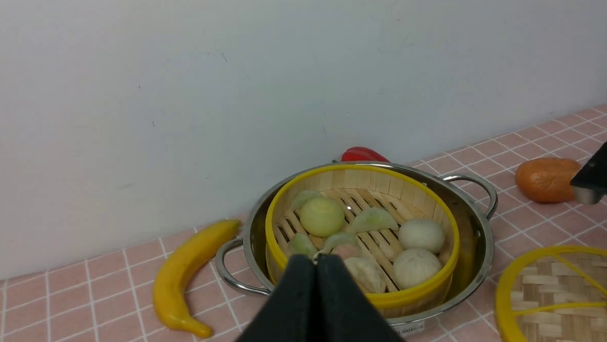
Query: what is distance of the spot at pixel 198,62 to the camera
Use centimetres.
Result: It's roughly 52.9 centimetres from the lens.
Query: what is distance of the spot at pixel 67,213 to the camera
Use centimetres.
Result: It's roughly 56.9 centimetres from the lens.
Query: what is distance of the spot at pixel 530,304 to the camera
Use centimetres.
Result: It's roughly 45.8 centimetres from the lens.
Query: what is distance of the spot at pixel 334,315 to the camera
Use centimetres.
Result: It's roughly 8.5 centimetres from the lens.
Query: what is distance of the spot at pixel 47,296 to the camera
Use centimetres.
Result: It's roughly 55.4 centimetres from the lens.
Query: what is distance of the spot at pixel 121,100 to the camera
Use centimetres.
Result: It's roughly 51.9 centimetres from the lens.
